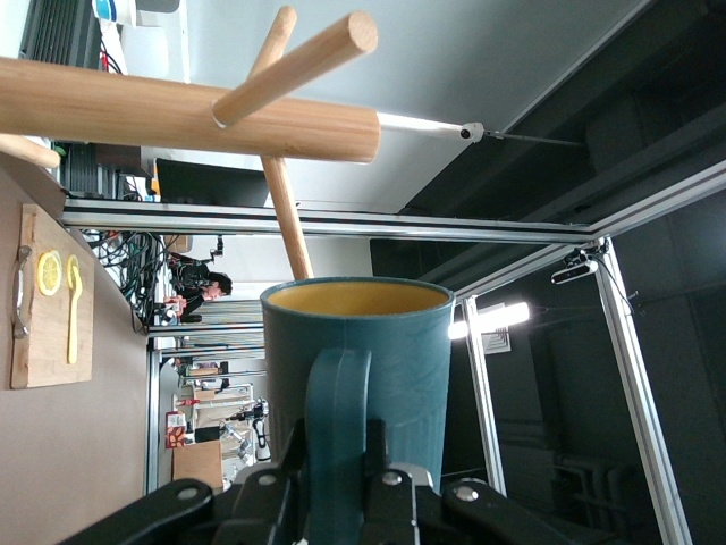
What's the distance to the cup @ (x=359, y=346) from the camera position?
Roughly 14.8 centimetres.
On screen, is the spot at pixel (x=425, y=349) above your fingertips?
Yes.
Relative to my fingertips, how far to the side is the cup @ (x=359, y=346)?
0.8 centimetres right.
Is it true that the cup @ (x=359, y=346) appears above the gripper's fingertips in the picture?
Yes.
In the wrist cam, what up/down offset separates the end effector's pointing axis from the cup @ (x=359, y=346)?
4.0 centimetres up.
